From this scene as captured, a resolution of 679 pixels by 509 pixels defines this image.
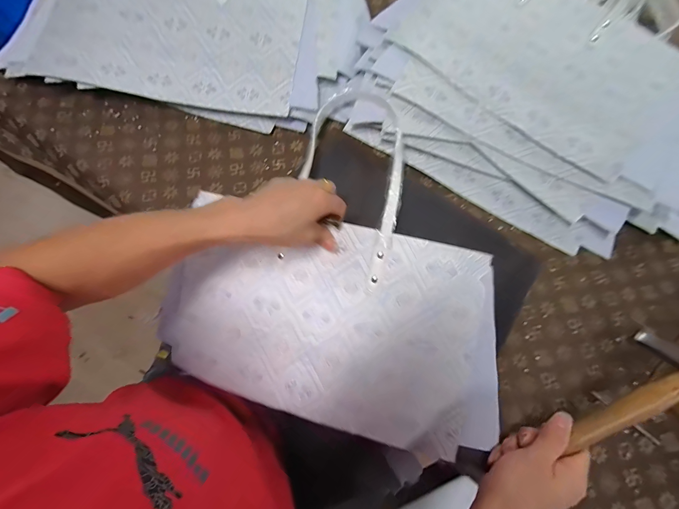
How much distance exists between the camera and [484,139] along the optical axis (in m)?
0.476

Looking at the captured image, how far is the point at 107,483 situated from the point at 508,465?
1.235 ft

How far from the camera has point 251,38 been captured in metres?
0.504

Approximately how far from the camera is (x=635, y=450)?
0.392 metres

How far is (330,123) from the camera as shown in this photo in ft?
1.715

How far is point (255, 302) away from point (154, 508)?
242 millimetres

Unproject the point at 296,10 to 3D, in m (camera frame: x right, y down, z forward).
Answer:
(-0.073, -0.418, 0.512)

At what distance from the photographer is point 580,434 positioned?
12.82 inches

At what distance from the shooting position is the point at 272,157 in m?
0.496

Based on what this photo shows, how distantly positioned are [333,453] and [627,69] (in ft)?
2.580

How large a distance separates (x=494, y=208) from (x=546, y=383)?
267 mm

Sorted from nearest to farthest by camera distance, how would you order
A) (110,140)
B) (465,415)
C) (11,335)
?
(11,335) < (465,415) < (110,140)

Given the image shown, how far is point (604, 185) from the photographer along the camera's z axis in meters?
0.445

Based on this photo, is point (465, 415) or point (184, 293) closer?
point (465, 415)

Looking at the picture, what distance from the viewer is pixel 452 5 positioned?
0.498 m

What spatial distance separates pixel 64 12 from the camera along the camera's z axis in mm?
484

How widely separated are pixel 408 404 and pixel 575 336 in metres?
0.268

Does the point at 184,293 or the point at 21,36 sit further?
the point at 21,36

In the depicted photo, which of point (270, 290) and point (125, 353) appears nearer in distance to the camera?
point (270, 290)

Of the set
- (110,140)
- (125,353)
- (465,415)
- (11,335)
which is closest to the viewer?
(11,335)

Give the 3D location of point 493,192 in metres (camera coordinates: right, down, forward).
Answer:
(0.253, -0.102, 0.490)

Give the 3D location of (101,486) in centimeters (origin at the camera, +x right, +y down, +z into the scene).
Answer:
(-15.0, 14.6, 18.8)

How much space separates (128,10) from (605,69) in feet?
2.497
